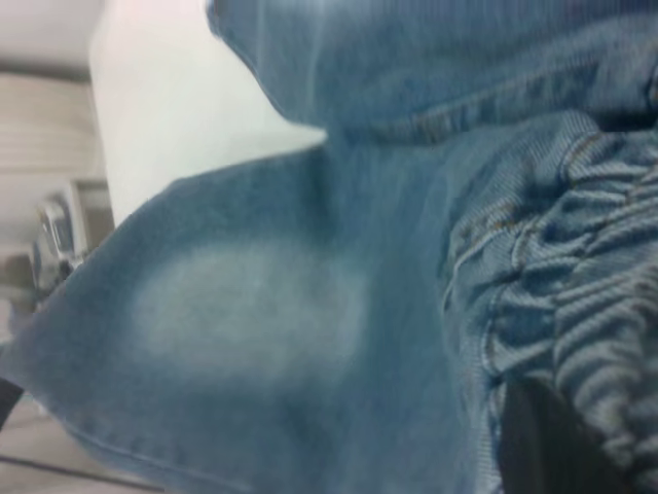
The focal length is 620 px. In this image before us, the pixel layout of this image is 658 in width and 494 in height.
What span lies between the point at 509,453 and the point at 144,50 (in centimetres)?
70.1

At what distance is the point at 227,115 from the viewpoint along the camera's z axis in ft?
1.76

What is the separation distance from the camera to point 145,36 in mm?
710

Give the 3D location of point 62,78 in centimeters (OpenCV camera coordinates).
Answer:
(-47.8, -32.0, 115.4)

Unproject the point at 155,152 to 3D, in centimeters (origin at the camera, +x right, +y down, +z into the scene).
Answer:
(-19.6, -11.7, 73.2)

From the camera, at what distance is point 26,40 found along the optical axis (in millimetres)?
1021

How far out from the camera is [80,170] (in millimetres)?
1168

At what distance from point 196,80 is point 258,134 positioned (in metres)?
0.14

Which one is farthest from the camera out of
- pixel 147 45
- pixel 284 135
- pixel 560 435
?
pixel 147 45

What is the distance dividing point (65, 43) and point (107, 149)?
259mm

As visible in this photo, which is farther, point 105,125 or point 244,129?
point 105,125

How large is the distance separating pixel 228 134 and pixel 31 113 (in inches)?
26.24

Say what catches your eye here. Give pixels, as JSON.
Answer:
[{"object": "waistband", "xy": [586, 308]}]

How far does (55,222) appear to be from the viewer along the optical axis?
6.572ft

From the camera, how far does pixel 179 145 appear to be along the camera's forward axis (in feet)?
2.15

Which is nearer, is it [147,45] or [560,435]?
[560,435]

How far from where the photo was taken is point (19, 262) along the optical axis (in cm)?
283.5

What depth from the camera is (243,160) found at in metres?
0.52
